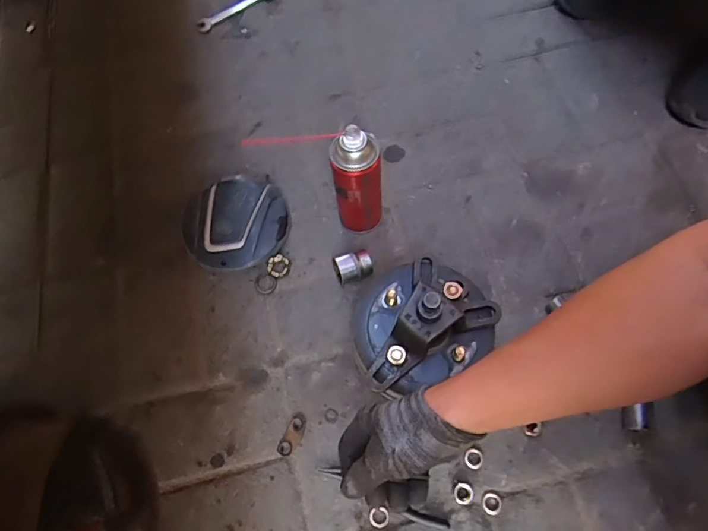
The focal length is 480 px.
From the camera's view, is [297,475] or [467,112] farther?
[467,112]

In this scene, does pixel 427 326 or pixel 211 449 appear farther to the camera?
pixel 211 449

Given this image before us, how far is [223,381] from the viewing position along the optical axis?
1.948 feet

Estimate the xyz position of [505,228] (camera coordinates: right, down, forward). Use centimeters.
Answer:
(20.8, -5.0, 65.4)

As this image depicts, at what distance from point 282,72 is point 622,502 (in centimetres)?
74.5

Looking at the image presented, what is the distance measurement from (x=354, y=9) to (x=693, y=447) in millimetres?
816

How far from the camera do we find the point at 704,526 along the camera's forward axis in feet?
1.662

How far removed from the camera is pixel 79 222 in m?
0.676

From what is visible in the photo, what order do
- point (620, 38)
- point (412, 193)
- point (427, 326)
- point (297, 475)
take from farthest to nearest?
1. point (620, 38)
2. point (412, 193)
3. point (297, 475)
4. point (427, 326)

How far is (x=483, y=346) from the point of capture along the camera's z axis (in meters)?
0.546

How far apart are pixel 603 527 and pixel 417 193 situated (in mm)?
457

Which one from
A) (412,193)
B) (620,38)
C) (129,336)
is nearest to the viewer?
(129,336)

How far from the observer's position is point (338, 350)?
60.4cm

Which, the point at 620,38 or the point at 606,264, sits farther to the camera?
the point at 620,38

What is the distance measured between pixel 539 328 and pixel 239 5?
0.764 meters

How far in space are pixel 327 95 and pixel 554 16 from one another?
1.321 ft

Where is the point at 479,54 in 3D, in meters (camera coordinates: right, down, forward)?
(0.203, -0.341, 0.774)

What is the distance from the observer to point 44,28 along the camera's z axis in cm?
83.7

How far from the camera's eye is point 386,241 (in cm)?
64.9

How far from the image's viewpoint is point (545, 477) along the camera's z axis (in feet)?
1.757

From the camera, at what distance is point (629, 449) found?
0.544 m

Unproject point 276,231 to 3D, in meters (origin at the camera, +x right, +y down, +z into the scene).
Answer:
(-0.106, -0.047, 0.654)

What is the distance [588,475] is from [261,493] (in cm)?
37.2
